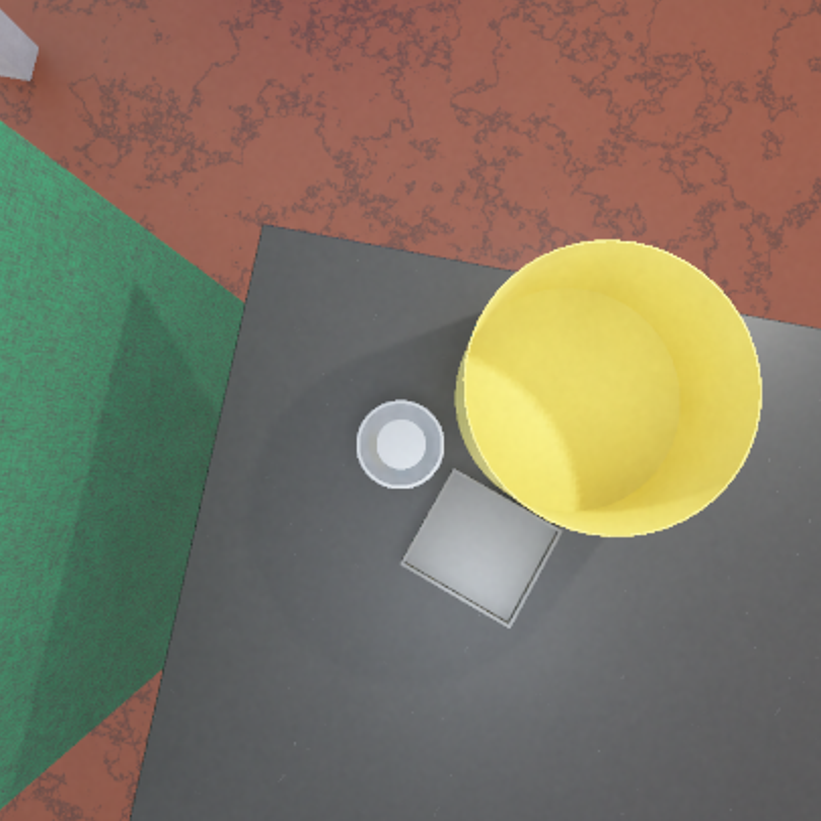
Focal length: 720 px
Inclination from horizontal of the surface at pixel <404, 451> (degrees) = 0 degrees
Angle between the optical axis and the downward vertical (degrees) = 3 degrees
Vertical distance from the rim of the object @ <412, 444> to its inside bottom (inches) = 1 inch
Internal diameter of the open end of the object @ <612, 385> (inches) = 9 inches
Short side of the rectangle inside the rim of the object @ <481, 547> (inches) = 4 inches
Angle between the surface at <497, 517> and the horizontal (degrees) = 0 degrees
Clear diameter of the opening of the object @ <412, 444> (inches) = 3 inches
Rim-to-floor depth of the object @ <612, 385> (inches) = 7 inches
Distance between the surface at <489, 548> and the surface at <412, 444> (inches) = 5 inches
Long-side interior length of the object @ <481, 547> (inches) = 5 inches
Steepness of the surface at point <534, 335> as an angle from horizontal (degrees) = 0 degrees
